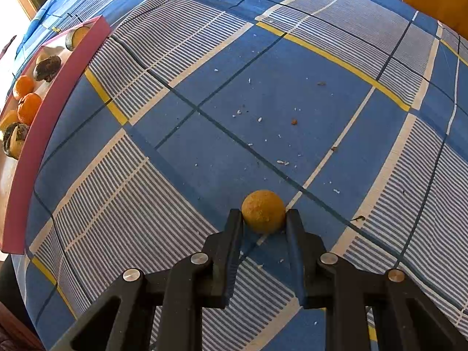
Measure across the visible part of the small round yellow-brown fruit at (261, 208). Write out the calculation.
True span ≈ 2.5 cm
Opposite edges: (254, 191), (273, 233)
Span in the image = √((273 − 254)² + (233 − 191)²) = 46 px
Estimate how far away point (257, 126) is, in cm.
15.3
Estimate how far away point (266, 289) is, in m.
0.110
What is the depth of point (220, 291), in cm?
6.5
